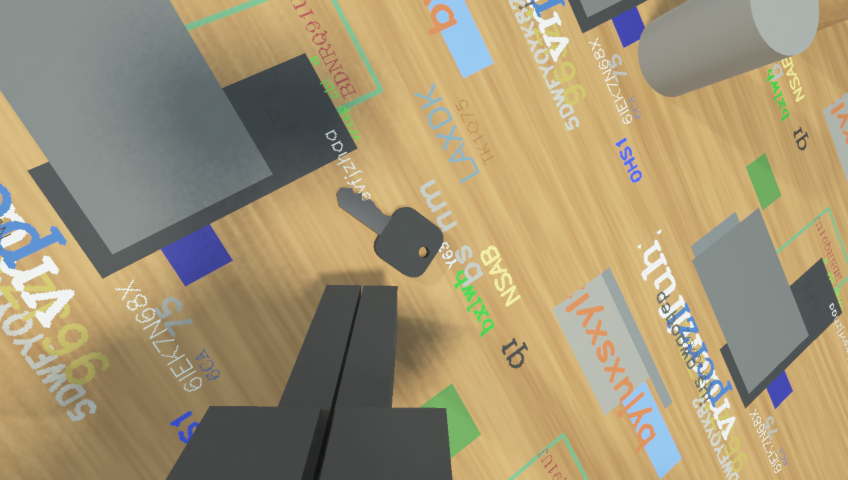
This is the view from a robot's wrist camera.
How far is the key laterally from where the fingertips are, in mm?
9 mm right
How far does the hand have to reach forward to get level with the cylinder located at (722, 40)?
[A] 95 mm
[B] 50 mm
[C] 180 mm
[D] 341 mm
B
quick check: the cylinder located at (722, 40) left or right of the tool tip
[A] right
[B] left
A
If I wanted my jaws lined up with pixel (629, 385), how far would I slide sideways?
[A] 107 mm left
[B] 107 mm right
B
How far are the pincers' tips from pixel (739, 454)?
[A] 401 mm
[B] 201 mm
B
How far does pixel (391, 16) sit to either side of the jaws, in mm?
8 mm right
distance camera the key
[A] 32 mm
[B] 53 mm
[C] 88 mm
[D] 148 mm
D
